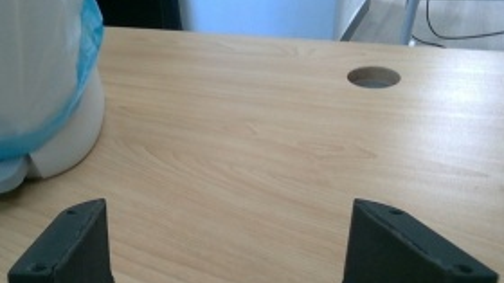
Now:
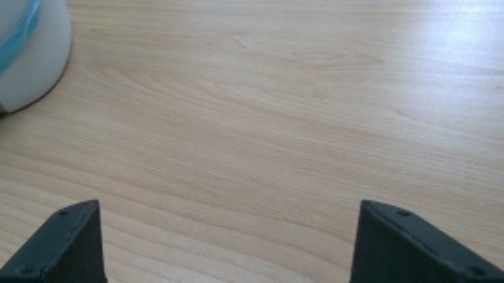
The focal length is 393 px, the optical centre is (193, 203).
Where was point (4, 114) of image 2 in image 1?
[39, 179]
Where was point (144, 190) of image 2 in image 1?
[165, 260]
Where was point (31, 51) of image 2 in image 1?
[70, 127]
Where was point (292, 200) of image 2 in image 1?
[295, 279]
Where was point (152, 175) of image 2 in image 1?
[172, 247]
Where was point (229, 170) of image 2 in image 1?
[240, 247]
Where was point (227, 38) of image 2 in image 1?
[241, 124]
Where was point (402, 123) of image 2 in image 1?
hidden
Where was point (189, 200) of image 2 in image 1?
[205, 273]
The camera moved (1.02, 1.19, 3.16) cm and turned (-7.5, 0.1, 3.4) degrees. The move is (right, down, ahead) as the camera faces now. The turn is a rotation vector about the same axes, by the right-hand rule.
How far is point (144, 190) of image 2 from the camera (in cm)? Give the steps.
Match in image 1: (165, 260)
Lens distortion: small
Without the rotation = (165, 260) rotated by (7.5, -0.1, -3.4) degrees = (166, 210)
Parallax in x = 166 − 144 = 22 px
Pixels from centre = 166 − 193 = -27 px
Depth = (focal length × move right − pixels from centre × move ahead) ÷ parallax = (393 × 1.02 − (-27) × 3.16) ÷ 22 = (400.86 − (-85.32)) ÷ 22 = 486.18 ÷ 22 = 22.1 cm
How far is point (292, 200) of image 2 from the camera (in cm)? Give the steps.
Match in image 1: (295, 279)
Lens distortion: small
Without the rotation = (295, 279) rotated by (7.5, -0.1, -3.4) degrees = (295, 221)
Parallax in y = 221 − 200 = 21 px
Pixels from centre = 221 − 203 = 18 px
Depth = (focal length × move down − pixels from centre × move ahead) ÷ parallax = (393 × 1.19 − 18 × 3.16) ÷ 21 = (467.67 − 56.88) ÷ 21 = 410.79 ÷ 21 = 19.6 cm
